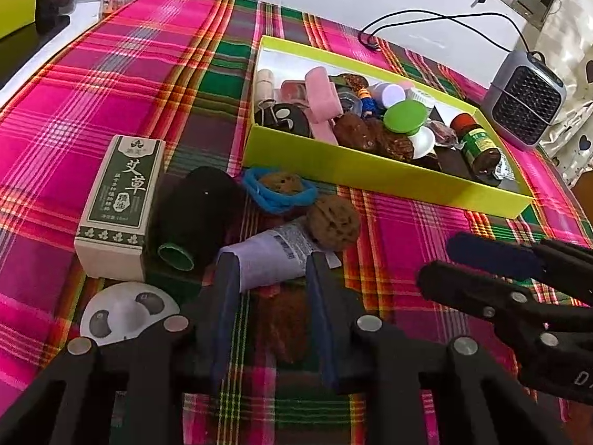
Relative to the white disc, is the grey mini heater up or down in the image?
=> up
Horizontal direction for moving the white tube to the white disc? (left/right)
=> left
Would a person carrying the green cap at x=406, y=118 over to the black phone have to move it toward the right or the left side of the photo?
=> left
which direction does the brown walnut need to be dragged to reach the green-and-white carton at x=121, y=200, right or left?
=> left
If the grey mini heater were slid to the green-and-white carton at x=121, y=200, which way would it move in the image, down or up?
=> down
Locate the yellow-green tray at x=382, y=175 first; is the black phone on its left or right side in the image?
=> left
